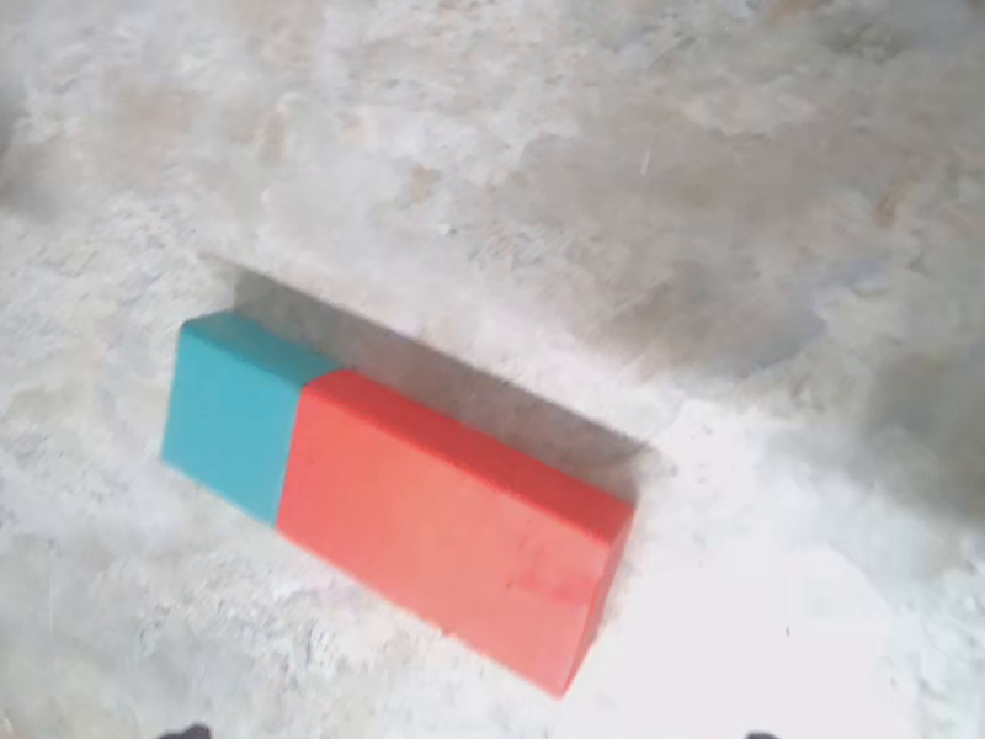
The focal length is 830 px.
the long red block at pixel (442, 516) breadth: 3.2 cm
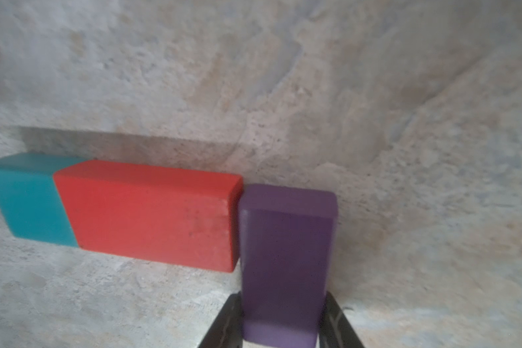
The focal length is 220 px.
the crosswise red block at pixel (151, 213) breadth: 3.2 cm
